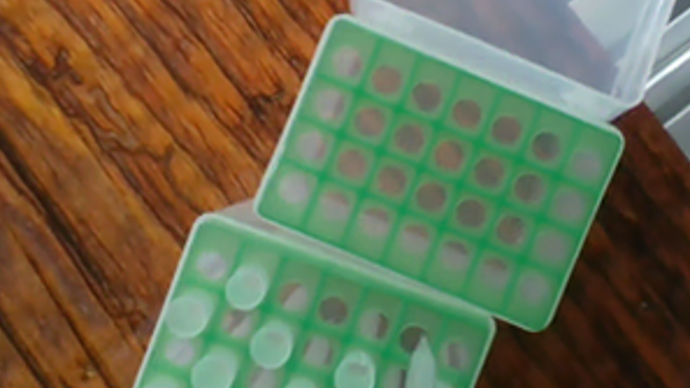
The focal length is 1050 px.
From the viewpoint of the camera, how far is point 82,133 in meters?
0.550

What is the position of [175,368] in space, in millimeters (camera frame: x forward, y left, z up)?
(416, 65, -67)

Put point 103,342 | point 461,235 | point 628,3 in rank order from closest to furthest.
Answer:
point 461,235, point 628,3, point 103,342

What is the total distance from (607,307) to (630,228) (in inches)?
1.69

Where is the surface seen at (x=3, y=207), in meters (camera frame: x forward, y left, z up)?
(0.557, 0.174, -0.007)

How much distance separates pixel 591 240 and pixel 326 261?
7.26 inches

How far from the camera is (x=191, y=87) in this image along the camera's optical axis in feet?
1.785

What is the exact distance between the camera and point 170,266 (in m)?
0.552

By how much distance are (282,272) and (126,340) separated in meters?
0.178

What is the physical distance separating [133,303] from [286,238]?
17.1cm

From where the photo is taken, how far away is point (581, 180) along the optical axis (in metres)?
0.402

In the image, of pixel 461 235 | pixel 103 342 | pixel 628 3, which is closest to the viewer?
pixel 461 235

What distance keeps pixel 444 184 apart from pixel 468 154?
0.015 meters

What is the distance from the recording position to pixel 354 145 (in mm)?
405

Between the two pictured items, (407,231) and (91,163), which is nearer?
(407,231)

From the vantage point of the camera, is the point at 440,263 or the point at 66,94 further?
the point at 66,94

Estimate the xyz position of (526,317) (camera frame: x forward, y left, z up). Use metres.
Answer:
(0.404, -0.070, -0.048)

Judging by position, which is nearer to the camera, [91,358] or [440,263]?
[440,263]

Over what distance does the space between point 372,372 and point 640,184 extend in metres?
0.202

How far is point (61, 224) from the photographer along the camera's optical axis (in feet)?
1.823

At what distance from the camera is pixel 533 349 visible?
54.4 centimetres

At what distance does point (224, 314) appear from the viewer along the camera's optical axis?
0.412m

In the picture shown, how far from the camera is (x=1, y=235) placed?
55.8cm
